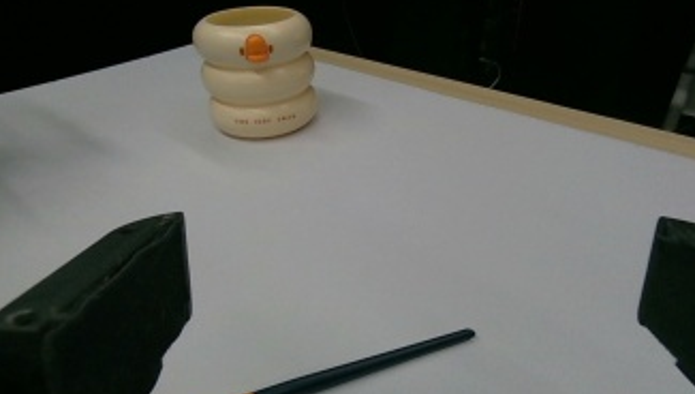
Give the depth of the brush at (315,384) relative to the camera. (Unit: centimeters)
That's 21.0 cm.

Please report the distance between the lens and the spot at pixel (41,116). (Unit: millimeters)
It's roughly 489 mm from the lens.

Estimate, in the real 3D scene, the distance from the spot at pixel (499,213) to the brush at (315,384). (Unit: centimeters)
Somewhere around 17.7 cm.

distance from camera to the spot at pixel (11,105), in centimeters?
Approximately 51.8 cm.

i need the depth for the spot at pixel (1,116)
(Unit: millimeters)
It's 492 mm away.

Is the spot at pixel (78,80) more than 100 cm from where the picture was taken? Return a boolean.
False

